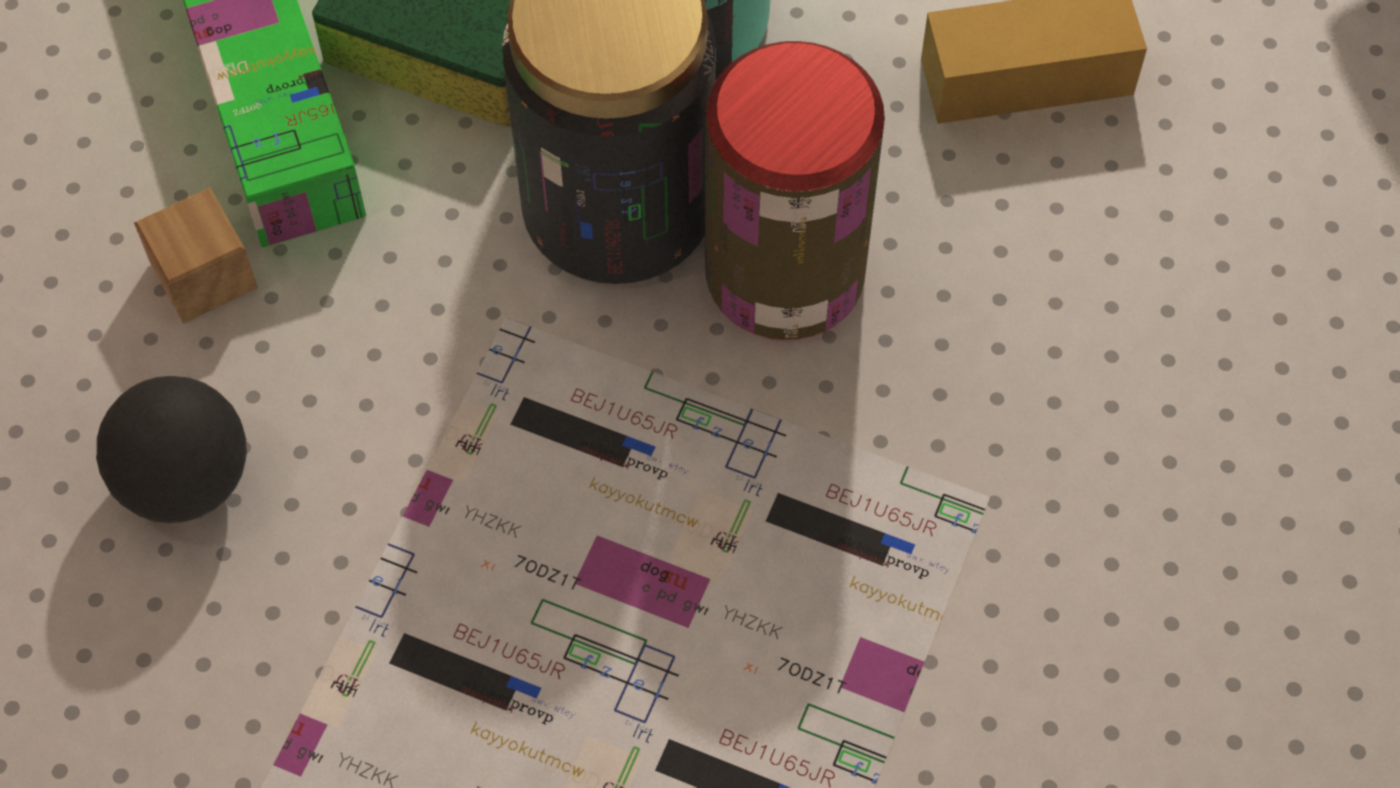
Query: What's the range from the camera to the surface at 441,34 in m? Digits only.
Result: 0.994
Query: How far is the jar @ 611,130 to the can @ 790,187 in m? Digits only.
Result: 0.070
Query: Let me know the depth of the block @ 1030,55. Report lengths in m. Digits only.
Result: 0.992
Query: Please estimate how far the block @ 1030,55 lies from the cube @ 196,255. Report lengths in m. Digits only.
Result: 0.352
Query: How far apart, point to point, are the surface at 466,499 and the surface at 496,107 in m? Digits only.
Result: 0.176
Query: Give an estimate of the distance between the surface at 441,34 and the surface at 251,304. Report lengths in m. Digits only.
Result: 0.138
Query: what's the real distance the surface at 181,421 to the surface at 390,597
Report lengths in m. Digits only.
Result: 0.105
